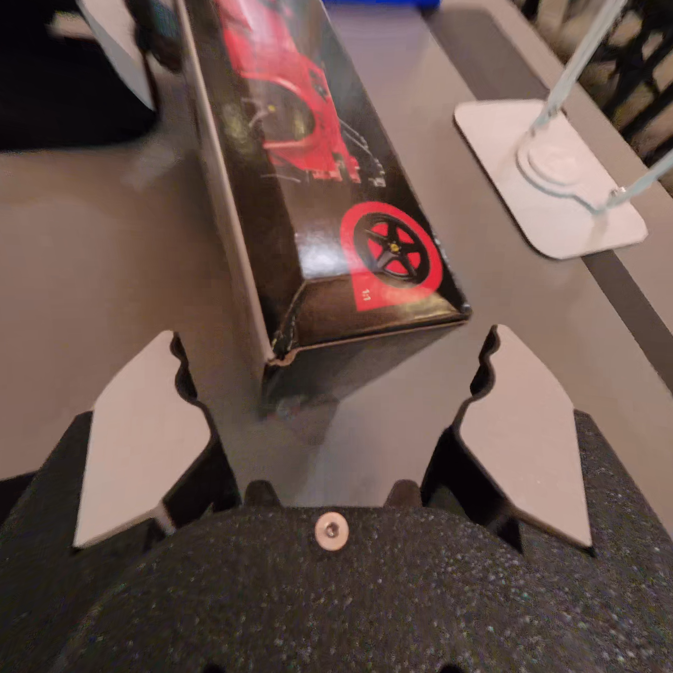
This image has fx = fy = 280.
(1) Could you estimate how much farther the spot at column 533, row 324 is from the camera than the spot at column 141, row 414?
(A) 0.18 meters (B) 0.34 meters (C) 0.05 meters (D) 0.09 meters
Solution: A
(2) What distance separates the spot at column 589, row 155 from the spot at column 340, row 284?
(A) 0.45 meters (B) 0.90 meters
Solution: A
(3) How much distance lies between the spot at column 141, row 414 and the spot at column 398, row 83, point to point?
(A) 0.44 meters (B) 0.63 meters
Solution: A
